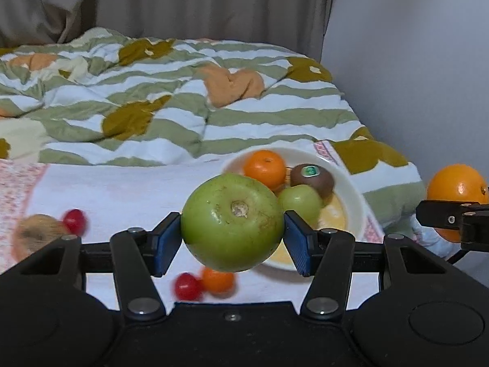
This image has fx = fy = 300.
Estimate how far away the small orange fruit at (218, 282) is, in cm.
29.1
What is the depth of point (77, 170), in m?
0.421
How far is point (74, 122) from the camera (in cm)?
75.0
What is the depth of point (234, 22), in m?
1.395
